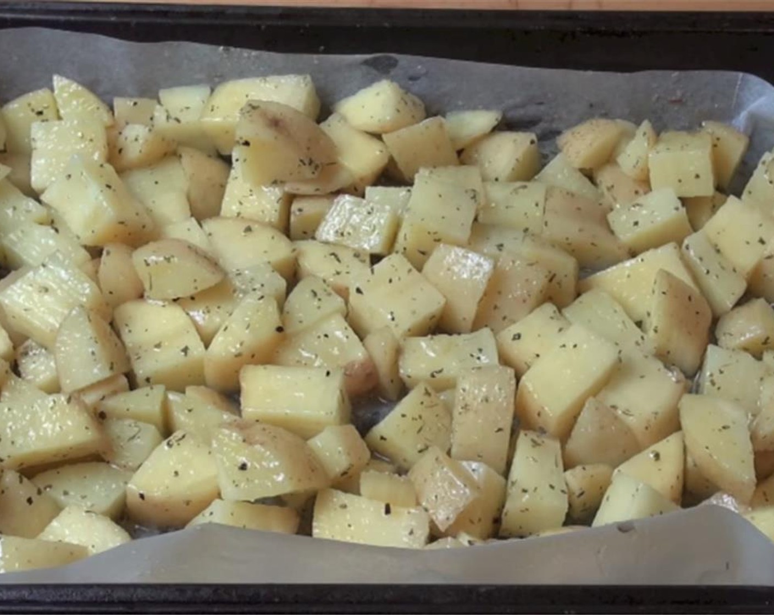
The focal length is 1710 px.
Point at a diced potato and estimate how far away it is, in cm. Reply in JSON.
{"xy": [639, 279], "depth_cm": 60.4}
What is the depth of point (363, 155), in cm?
63.7
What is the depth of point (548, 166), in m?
0.644
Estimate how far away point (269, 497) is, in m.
0.544
